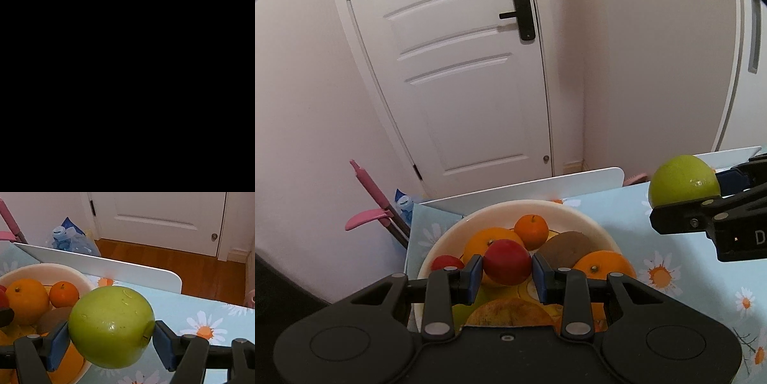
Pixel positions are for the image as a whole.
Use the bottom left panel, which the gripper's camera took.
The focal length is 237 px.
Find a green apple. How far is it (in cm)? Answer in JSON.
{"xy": [110, 325], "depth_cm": 11.3}
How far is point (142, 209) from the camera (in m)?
1.31
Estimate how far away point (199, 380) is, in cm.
6.3
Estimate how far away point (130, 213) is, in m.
1.36
